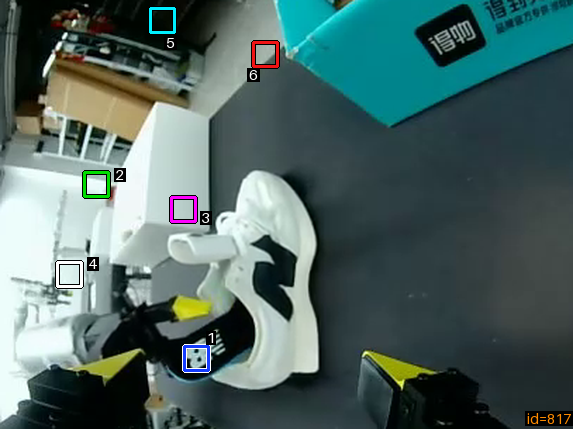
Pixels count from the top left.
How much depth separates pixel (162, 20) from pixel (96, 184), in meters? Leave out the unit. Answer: 0.63
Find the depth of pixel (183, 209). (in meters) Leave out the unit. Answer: 0.57
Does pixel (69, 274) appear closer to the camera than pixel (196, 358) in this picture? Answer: no
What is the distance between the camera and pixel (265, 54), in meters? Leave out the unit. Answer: 2.16
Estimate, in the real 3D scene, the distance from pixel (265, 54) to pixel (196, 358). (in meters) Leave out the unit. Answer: 2.37
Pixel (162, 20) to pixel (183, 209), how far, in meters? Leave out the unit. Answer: 4.79
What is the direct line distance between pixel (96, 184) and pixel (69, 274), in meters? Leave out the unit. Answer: 1.67
